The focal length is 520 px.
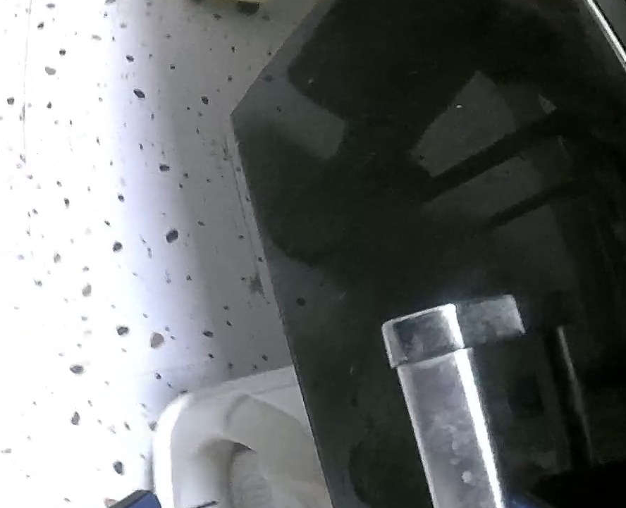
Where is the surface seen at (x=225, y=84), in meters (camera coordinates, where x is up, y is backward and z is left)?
(0.279, -0.817, 0.141)

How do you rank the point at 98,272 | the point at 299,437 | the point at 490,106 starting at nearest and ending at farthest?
the point at 490,106 < the point at 299,437 < the point at 98,272

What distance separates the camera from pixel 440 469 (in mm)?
113

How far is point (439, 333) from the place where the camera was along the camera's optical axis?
114 millimetres

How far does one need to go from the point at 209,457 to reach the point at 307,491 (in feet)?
0.423

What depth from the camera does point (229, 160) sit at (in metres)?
0.761

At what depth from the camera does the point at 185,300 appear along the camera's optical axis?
0.641m

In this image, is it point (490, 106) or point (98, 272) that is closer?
point (490, 106)

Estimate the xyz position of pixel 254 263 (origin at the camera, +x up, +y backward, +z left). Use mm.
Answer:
(-12, -716, 80)

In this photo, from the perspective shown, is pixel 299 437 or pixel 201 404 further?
pixel 201 404

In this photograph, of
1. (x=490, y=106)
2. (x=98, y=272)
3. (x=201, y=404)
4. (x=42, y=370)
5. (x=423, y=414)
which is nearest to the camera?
(x=423, y=414)

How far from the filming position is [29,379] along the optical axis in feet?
1.641

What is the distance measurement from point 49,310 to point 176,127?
326mm

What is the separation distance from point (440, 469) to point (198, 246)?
0.597 metres

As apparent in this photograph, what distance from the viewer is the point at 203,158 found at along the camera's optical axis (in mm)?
739

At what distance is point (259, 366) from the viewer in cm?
66.0

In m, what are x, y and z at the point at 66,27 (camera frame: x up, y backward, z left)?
(0.372, -0.704, 0.376)

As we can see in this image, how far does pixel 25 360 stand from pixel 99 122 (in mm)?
338

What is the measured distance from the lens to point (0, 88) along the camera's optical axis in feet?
2.002

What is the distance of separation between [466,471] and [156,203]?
0.622 m

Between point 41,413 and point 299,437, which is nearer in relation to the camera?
point 299,437

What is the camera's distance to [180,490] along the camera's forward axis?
0.421 metres

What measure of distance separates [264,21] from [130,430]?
75.5cm
